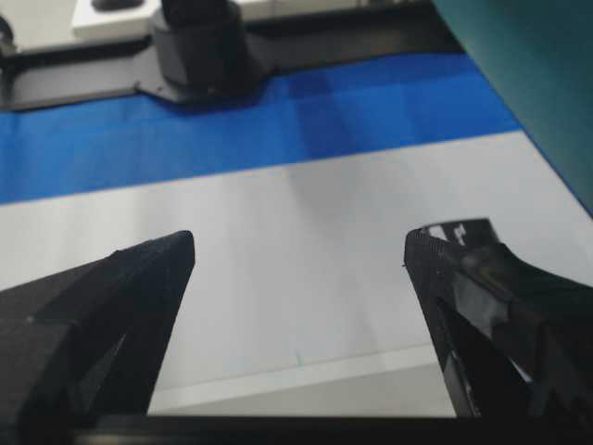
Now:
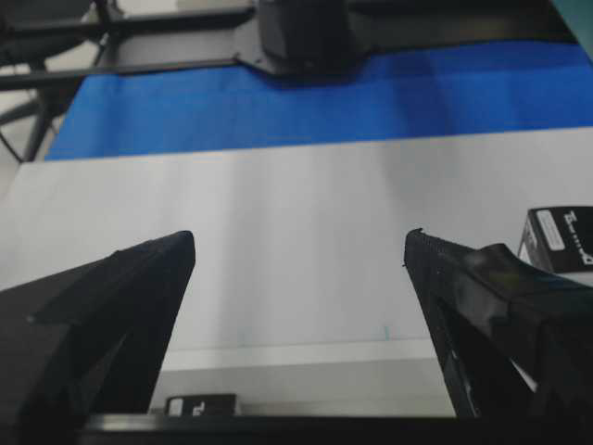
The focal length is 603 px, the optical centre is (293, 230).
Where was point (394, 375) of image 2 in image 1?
[316, 400]
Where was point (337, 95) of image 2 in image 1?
[242, 119]
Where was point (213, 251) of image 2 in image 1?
hidden
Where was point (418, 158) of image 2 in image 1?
[323, 180]
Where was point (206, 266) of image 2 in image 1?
hidden
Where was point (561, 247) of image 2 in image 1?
hidden
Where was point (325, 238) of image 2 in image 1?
[238, 270]
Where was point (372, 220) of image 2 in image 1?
[282, 247]
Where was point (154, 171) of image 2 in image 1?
[57, 215]
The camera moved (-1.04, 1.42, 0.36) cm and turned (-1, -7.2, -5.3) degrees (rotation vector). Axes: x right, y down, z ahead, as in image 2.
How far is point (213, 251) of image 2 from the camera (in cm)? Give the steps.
Same point in image 1: hidden, so can't triangulate
Estimated depth ≈ 45.6 cm
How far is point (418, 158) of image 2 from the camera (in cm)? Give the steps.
Same point in image 1: (323, 180)
Lens distortion: small
Without the rotation = (323, 180) rotated by (1, 7.2, 5.3) degrees = (405, 175)
Shift in y = 175 − 158 = 17 px
Pixels from centre = 175 − 230 = -55 px
Depth = (focal length × move down − pixels from centre × move ahead) ÷ shift = (603 × 1.42 − (-55) × 0.36) ÷ 17 = (856.26 − (-19.8)) ÷ 17 = 876.06 ÷ 17 = 51.5 cm
